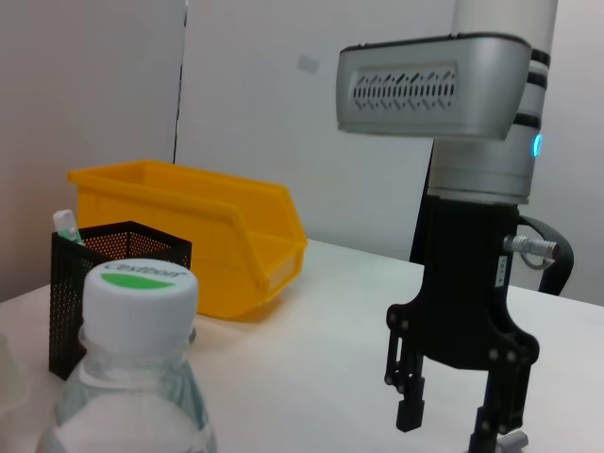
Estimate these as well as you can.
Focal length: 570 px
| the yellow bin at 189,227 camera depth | 21.1 inches |
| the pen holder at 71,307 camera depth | 16.1 inches |
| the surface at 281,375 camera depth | 18.8 inches |
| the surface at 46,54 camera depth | 23.8 inches |
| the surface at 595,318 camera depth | 28.1 inches |
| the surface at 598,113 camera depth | 90.3 inches |
